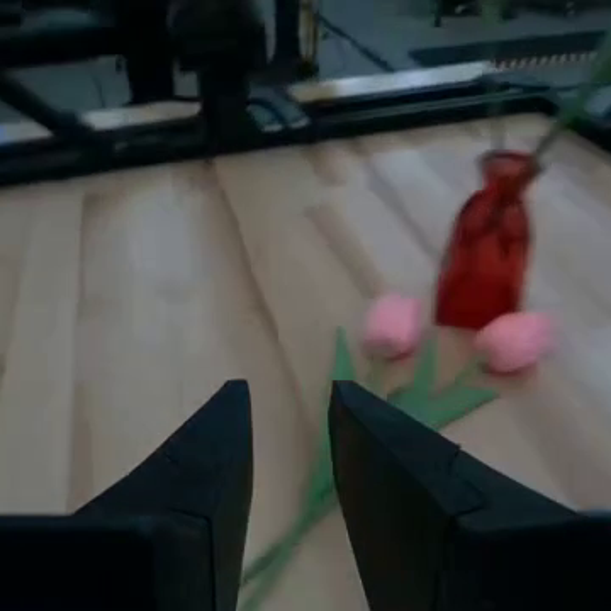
Edge to edge, the red vase spans 1.7 inches.
The red vase appears at a camera distance of 13.4 inches.
